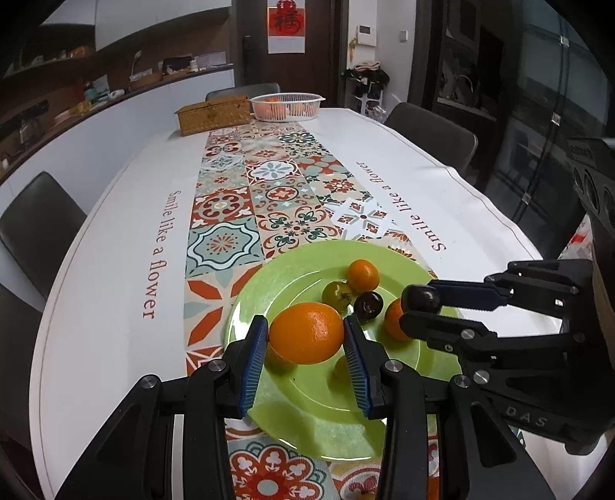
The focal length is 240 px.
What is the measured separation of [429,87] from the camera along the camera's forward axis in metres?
1.232

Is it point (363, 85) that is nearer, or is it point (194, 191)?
point (194, 191)

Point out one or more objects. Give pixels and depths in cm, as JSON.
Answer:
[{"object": "green plate", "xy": [307, 400], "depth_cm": 16.4}, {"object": "woven box", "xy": [213, 114], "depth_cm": 63.5}, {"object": "patterned runner", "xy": [268, 184], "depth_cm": 39.0}]

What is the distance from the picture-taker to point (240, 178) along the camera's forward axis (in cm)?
41.0

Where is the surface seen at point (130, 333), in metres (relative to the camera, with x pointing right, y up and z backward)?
(-0.191, -0.079, -0.199)

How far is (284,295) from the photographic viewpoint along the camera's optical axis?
8.86 inches

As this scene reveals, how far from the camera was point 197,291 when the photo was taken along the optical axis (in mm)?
240

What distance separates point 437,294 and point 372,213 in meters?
0.225

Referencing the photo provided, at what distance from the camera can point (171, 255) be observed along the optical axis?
0.277 m

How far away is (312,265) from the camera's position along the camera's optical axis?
0.245 metres

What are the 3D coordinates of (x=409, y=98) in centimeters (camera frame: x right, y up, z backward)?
(78.8, 122.3, -133.3)

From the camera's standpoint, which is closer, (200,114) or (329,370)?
(329,370)

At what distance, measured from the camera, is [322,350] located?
10.6cm

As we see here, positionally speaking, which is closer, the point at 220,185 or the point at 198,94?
the point at 220,185

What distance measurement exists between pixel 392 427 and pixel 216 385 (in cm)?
5.7

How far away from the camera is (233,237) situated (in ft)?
0.982

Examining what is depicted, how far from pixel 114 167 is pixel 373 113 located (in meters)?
2.006

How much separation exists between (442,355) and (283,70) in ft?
7.512
